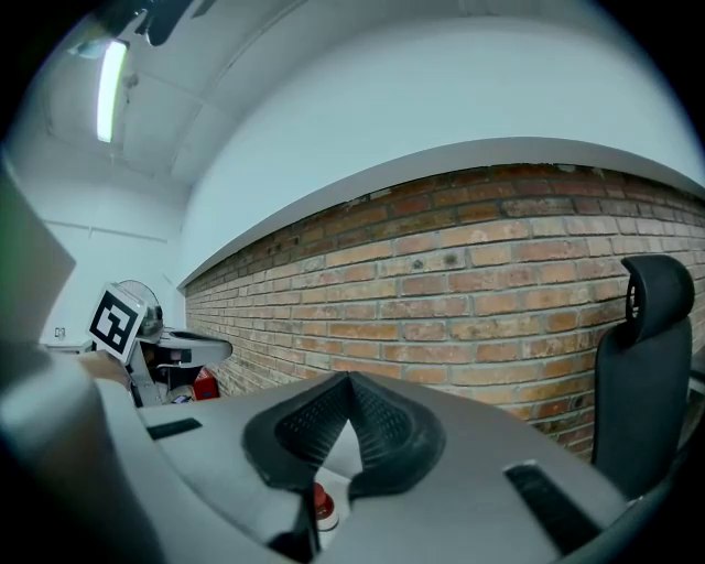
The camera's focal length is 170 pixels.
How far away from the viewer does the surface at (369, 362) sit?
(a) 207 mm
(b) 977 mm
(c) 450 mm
c
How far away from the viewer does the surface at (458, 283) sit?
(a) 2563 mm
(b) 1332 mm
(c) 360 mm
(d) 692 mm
c
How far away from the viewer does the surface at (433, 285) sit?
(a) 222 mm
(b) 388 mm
b
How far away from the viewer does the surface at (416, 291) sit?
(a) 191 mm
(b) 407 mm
b
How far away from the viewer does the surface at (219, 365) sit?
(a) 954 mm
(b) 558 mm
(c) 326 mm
a
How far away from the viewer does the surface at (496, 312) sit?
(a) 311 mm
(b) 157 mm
a
